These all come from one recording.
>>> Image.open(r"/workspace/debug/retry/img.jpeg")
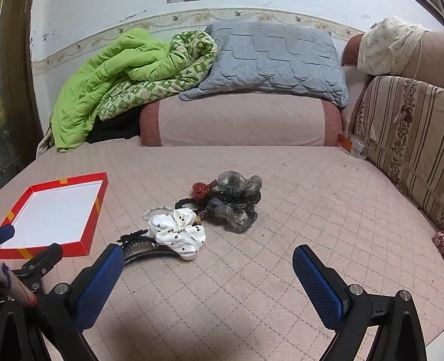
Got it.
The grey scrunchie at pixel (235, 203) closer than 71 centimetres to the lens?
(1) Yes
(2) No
(1)

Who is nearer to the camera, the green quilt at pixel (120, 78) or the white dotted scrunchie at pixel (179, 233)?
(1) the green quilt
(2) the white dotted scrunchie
(2)

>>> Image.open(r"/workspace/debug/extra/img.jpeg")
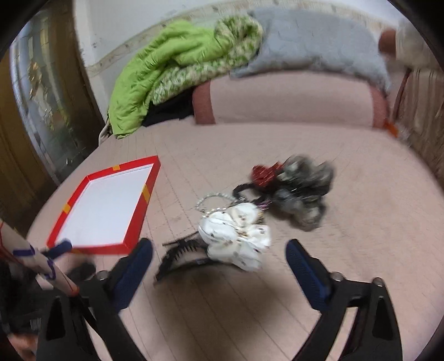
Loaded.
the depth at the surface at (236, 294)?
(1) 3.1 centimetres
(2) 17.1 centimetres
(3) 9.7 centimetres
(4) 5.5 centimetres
(2)

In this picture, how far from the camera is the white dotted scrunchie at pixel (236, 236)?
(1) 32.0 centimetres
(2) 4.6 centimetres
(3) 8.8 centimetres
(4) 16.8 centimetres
(4)

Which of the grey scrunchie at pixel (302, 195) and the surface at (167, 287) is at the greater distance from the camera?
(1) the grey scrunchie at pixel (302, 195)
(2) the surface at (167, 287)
(1)

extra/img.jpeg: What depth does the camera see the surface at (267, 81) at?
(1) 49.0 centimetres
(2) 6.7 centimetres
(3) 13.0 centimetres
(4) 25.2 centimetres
(1)

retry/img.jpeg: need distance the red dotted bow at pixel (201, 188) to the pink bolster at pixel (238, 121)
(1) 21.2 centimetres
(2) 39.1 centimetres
(2)

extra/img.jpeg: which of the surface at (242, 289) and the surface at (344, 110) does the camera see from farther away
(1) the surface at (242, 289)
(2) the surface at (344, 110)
(2)

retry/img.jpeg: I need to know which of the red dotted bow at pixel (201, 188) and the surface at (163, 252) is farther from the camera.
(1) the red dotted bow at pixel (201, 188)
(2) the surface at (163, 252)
(1)

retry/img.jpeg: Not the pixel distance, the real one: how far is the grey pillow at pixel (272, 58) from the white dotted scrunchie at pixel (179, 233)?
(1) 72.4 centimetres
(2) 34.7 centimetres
(1)

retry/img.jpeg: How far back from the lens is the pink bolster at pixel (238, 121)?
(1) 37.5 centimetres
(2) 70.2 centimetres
(2)

